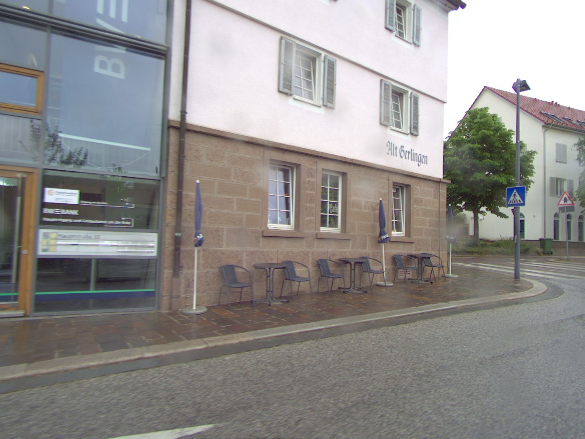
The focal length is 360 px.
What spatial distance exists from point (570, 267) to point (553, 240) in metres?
22.8

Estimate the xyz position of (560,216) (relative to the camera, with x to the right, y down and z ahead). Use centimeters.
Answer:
(2432, -22, 3373)

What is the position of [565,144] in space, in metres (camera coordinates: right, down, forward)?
(25.12, -6.67, 34.33)

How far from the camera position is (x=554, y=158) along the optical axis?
111 feet

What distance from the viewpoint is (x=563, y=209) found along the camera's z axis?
33.9m

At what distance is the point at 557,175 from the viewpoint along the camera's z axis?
34.0 m

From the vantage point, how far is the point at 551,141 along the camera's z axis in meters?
33.5

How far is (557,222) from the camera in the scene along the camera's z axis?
33.5 meters

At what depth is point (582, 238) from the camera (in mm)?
34998

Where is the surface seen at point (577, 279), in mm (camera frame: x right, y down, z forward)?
(8480, 1717, 11053)

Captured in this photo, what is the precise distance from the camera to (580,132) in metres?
35.4

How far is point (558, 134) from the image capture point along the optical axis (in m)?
34.0

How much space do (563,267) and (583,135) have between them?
68.2ft

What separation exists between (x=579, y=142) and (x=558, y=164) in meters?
5.26

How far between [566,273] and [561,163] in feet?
88.8

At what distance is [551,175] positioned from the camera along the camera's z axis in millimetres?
33250
